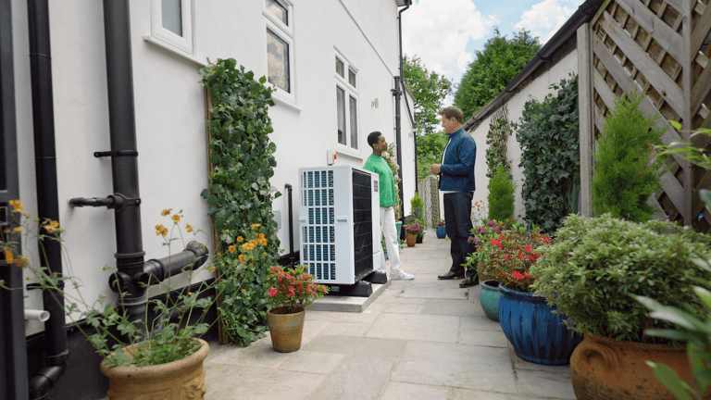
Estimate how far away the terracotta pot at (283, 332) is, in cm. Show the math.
Endpoints: (285, 307), (285, 352)
Real span ≈ 32.7 cm
Span in pixels = 352 - 307 = 45 px
Focal length ≈ 410 px
Distance = focal length × real span / span in pixels = 410 × 32.7 / 45 = 297.9 cm
